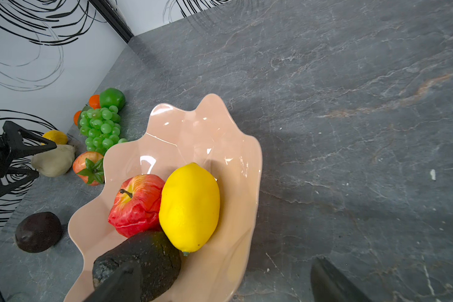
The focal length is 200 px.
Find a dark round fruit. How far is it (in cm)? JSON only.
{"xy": [40, 230], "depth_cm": 34.0}
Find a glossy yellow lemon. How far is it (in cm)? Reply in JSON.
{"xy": [189, 202], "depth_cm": 19.1}
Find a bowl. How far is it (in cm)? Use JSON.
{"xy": [200, 136], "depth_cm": 27.2}
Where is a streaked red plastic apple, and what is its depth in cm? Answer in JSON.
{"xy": [133, 217], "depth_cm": 20.8}
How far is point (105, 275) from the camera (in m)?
0.157
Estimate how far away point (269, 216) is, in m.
0.215
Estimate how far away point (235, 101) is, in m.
0.323
